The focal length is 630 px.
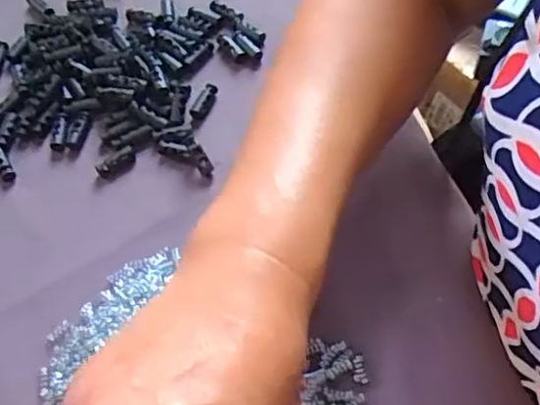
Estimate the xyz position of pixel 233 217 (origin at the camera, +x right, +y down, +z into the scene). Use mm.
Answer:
(-14, 6, 250)

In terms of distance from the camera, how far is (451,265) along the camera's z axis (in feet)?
1.107

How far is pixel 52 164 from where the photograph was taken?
0.397 meters

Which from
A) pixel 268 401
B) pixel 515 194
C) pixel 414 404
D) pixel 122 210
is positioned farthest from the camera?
pixel 122 210

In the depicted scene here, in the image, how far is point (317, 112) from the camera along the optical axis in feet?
0.891

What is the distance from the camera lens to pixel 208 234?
9.89 inches

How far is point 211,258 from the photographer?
242mm

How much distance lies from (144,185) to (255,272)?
17.5 centimetres

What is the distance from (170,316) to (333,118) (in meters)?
0.106

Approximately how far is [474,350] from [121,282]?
0.618 ft

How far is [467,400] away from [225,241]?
15.0 centimetres

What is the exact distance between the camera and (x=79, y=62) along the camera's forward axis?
428 millimetres

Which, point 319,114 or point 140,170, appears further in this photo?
point 140,170

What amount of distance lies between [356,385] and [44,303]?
6.88 inches

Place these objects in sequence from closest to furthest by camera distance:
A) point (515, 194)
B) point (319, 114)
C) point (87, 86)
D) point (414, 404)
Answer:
point (515, 194)
point (319, 114)
point (414, 404)
point (87, 86)

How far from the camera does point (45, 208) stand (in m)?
0.381

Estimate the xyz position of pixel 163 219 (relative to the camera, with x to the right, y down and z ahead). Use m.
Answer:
(-0.062, 0.010, 0.372)

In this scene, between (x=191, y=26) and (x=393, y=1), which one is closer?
(x=393, y=1)

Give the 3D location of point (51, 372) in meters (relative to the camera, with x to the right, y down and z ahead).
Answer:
(-0.111, 0.086, 0.321)

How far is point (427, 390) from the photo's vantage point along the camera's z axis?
0.303 m

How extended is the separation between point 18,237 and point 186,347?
0.639 feet

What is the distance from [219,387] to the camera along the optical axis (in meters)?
0.209

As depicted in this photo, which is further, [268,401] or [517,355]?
[517,355]
